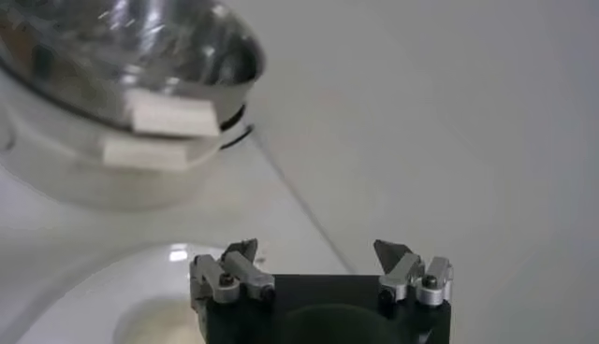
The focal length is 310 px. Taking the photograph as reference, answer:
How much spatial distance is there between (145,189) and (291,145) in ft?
0.995

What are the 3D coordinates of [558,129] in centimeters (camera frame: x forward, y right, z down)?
(33.2, 27.9, -4.8)

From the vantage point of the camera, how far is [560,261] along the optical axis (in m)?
0.344

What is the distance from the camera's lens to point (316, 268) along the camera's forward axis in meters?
0.468

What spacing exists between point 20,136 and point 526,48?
585 mm

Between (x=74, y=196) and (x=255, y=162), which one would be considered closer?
(x=74, y=196)

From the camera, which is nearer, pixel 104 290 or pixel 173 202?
pixel 104 290

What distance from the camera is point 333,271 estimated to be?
0.481 m

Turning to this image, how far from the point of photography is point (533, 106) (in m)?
0.349

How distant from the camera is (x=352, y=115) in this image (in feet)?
1.761

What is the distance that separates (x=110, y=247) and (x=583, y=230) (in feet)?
1.700

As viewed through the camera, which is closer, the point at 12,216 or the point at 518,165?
the point at 12,216

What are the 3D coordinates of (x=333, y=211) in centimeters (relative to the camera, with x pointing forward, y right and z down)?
(56.4, 5.6, 7.1)

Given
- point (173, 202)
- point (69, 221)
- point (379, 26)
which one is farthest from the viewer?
point (379, 26)

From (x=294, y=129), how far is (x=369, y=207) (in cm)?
22.6

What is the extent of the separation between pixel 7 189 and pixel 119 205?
0.106 metres

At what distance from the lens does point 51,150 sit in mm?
347

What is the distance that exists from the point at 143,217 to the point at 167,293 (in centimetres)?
10.2

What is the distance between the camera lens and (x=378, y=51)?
0.493 meters

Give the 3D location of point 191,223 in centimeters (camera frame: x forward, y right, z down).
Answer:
(40.6, -14.8, 6.7)

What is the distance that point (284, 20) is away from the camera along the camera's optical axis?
0.644 meters

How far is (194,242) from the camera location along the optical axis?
1.270 feet

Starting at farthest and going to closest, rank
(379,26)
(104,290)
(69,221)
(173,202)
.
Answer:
(379,26) > (173,202) > (69,221) > (104,290)
